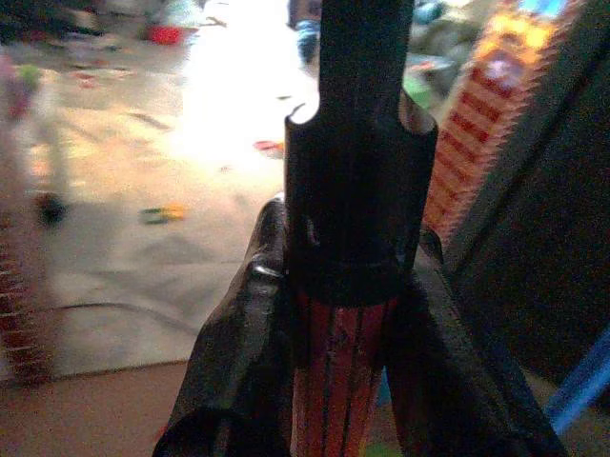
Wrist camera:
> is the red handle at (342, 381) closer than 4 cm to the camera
No
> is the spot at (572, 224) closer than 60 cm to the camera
No
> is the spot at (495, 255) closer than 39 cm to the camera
No
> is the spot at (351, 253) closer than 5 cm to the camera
No
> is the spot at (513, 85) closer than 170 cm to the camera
Yes
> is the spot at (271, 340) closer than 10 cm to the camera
Yes
